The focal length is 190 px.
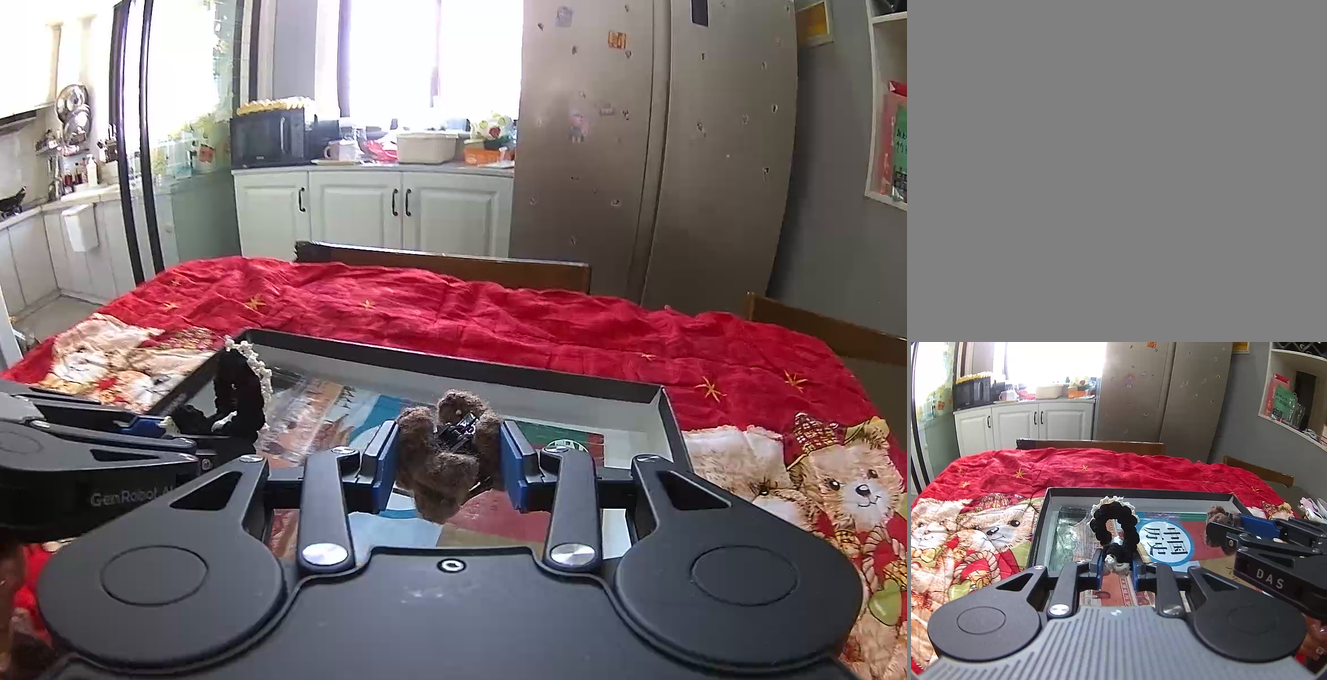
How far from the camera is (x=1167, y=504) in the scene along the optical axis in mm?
293

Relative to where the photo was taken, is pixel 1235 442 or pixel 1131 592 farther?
pixel 1235 442

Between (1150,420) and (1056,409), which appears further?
(1056,409)

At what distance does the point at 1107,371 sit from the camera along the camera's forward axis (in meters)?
0.969

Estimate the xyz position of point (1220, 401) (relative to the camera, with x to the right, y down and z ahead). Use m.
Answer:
(0.771, -0.789, 1.137)

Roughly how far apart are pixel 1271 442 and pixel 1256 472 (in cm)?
45.4

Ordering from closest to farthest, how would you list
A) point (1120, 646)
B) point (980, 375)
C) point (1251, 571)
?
point (1120, 646) → point (1251, 571) → point (980, 375)

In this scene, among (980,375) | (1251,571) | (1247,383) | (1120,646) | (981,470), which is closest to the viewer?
(1120,646)

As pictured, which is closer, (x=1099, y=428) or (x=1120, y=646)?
(x=1120, y=646)

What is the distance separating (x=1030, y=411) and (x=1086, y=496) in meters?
1.480

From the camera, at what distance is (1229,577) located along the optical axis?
0.668 ft

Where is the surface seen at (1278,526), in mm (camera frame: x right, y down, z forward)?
(153, 18, 136)

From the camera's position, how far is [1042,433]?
1.477 m

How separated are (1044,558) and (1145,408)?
3.959 ft

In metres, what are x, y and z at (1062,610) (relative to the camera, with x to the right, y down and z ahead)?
(-0.020, 0.037, 0.060)

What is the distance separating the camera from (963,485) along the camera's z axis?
0.295 meters

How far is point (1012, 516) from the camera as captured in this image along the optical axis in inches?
9.80

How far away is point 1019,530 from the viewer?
0.235 m

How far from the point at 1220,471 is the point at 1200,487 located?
6.06 inches

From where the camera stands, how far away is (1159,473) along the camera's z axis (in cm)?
41.5

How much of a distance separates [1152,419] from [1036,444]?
917 mm

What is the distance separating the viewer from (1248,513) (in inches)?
10.66

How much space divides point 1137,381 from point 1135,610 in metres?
1.275
